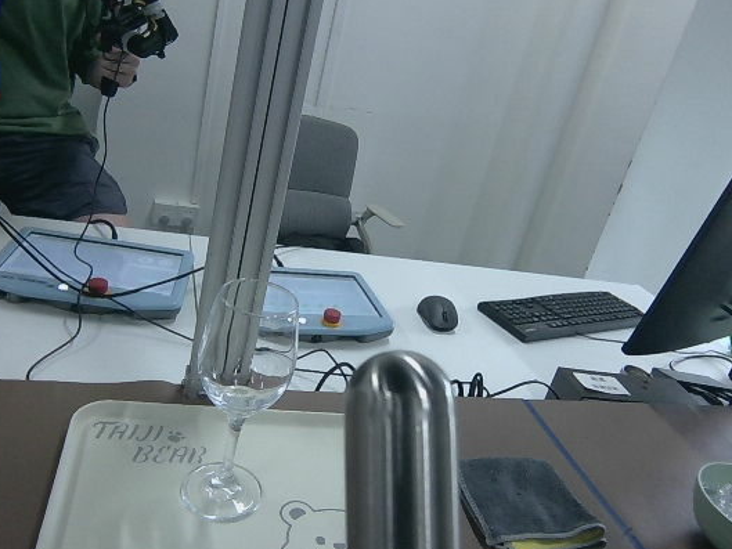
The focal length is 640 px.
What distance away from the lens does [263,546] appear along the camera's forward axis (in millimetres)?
520

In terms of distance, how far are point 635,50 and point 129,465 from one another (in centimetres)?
221.0

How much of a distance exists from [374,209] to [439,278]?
0.88 meters

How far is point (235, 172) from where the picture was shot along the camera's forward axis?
1.912ft

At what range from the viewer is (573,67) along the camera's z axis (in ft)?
8.16

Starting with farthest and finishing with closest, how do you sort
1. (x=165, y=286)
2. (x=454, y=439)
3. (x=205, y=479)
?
(x=165, y=286) > (x=205, y=479) > (x=454, y=439)

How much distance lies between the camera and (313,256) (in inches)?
54.58

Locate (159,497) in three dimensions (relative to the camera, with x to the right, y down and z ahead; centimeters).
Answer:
(-17.5, 19.0, 54.2)

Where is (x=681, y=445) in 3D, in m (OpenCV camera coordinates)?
(0.405, 0.221, 0.828)

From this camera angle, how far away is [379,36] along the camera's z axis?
253.8 centimetres

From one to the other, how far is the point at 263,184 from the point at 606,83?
2078 mm

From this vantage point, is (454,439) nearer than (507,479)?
Yes

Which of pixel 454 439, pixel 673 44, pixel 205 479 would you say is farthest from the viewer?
pixel 673 44

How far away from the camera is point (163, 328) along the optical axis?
99.5 cm

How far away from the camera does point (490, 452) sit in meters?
0.72

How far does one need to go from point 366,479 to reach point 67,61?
163.5 centimetres

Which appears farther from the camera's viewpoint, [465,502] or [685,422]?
[685,422]

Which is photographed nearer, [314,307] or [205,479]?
[205,479]

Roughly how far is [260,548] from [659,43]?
2161 mm

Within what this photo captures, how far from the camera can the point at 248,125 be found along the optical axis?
564mm

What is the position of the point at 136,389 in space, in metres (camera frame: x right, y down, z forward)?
(-0.239, 0.120, 0.665)

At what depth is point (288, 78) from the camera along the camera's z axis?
0.56m

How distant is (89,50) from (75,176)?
1.062ft
